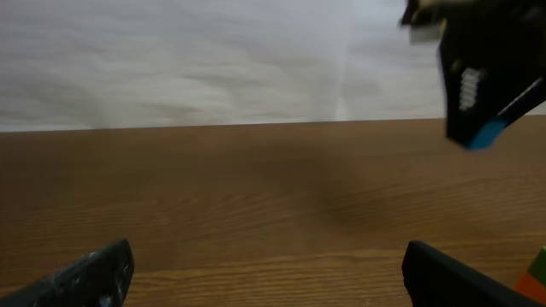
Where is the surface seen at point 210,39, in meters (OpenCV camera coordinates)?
(-0.124, -0.224, 0.543)

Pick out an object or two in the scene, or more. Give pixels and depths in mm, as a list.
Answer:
- pale wall (170,59): 548 mm
- blue cube (489,135): 216 mm

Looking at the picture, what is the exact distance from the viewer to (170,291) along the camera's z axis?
0.271 metres

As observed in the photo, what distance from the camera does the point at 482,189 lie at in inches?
17.51

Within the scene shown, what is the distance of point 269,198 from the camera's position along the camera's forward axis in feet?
1.333

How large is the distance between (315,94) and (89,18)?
46.4 centimetres

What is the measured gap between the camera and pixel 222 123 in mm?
635

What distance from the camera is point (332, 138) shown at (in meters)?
0.591

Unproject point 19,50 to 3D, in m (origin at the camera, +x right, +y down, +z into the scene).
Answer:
(-0.460, -0.186, 0.490)

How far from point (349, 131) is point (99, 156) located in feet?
1.670

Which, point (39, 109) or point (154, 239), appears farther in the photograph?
point (39, 109)

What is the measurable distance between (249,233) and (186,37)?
0.402 m

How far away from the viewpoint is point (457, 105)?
0.692 ft

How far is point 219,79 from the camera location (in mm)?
584

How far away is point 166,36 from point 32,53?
0.799 feet

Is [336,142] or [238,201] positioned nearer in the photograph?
[238,201]

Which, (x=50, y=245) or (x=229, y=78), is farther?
(x=229, y=78)

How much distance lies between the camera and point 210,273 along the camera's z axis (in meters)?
0.291
